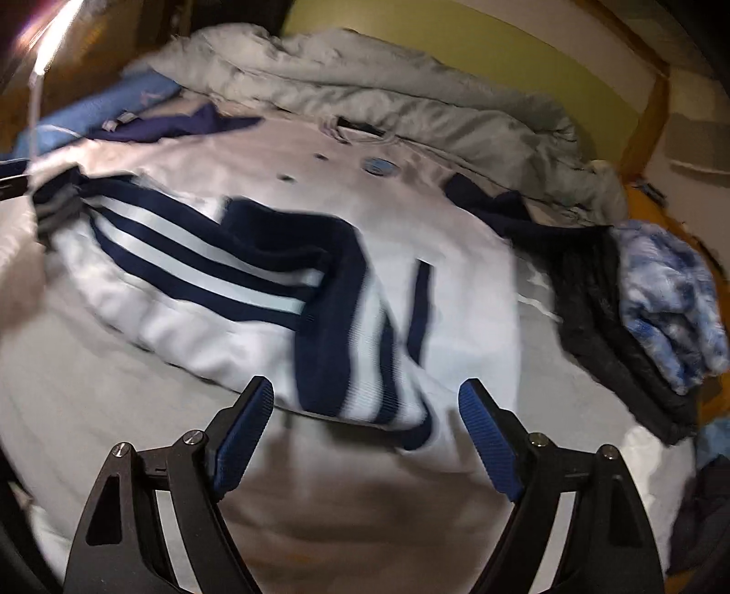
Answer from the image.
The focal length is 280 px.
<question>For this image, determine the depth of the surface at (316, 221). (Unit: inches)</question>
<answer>6.2 inches</answer>
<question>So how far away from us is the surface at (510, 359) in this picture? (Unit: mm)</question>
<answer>185 millimetres</answer>
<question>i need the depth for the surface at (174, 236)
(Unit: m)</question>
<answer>0.146 metres</answer>
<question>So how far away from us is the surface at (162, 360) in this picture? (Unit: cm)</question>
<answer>13.5 centimetres</answer>
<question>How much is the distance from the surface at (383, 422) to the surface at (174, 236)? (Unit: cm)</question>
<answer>16.5 centimetres</answer>
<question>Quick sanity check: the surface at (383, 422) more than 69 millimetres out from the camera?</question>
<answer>yep</answer>
